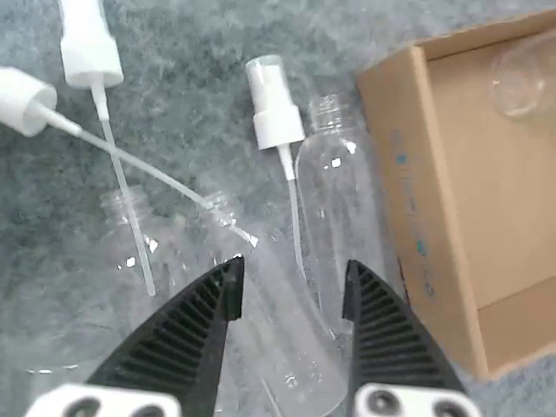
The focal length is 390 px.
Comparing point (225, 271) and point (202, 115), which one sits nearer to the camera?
point (225, 271)

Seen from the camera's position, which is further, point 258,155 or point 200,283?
point 258,155

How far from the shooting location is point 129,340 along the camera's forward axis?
0.307 feet

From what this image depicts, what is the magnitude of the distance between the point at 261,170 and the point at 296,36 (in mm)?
70

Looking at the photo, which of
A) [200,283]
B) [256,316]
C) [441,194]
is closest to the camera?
[200,283]

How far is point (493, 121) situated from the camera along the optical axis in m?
0.23

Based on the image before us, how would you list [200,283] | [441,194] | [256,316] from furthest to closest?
[256,316] → [441,194] → [200,283]

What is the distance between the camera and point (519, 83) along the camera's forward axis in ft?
0.75

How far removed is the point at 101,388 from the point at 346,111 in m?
0.17

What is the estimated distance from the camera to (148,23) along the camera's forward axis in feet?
0.60

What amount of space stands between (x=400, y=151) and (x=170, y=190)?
0.11 metres

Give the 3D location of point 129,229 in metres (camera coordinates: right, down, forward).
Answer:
(-0.074, 0.010, 0.186)

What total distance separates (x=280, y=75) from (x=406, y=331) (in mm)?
130

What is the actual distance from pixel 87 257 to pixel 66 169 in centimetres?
4.1

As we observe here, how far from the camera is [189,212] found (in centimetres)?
19.2

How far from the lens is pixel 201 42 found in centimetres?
18.9

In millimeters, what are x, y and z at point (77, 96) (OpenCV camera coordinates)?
(-94, -51, 178)

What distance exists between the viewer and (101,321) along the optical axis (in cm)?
18.6

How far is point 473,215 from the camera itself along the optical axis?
9.04 inches

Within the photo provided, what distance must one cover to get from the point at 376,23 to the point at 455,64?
0.05 m

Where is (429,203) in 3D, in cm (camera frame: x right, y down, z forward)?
(6.7, -0.3, 18.2)

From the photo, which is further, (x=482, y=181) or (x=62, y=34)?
(x=482, y=181)

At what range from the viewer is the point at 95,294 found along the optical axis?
0.18 metres
